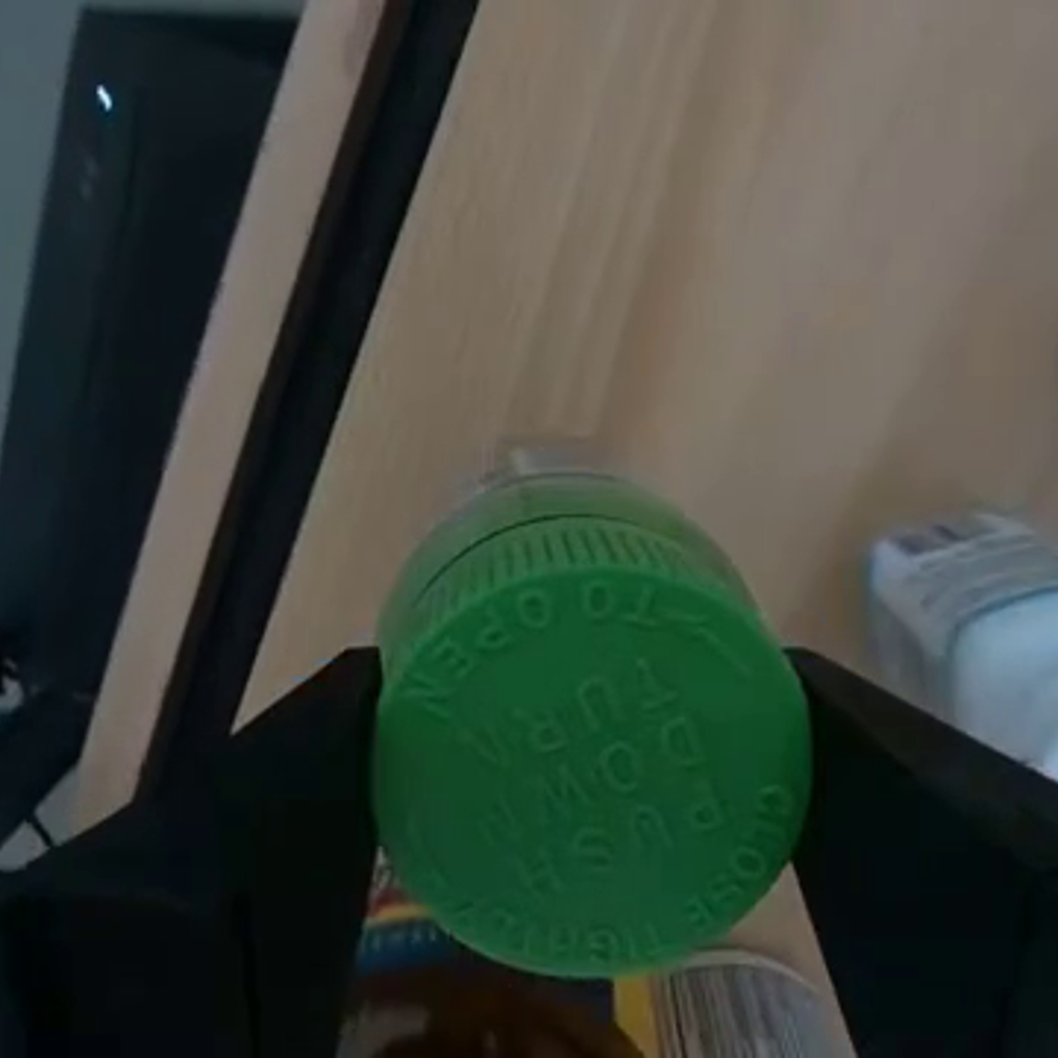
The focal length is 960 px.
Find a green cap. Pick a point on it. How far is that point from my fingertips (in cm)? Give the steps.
Where the fingertips would meet: pixel (591, 707), depth: about 11.0 cm
Green cap: pixel (592, 750), depth: about 9.1 cm
Forward = object depth - fingertip depth = 9.1 - 11.0 = -1.9 cm
Right of the fingertips: about -0.2 cm
Down from the fingertips: about 0.1 cm
Total distance = sqrt(forward^2 + right^2 + down^2) = sqrt((-1.9)^2 + (-0.2)^2 + 0.1^2) = 1.9 cm
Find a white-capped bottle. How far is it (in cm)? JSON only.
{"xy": [1030, 642], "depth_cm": 15.9}
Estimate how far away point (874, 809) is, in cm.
8.1
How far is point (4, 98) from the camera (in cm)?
98.7
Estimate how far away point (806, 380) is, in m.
0.205
